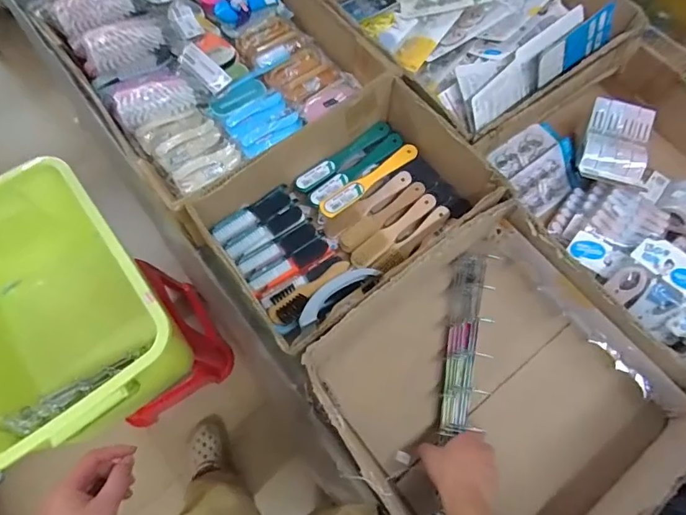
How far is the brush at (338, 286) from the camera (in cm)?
75.5
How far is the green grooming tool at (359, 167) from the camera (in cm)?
86.7
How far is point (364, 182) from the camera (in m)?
0.85
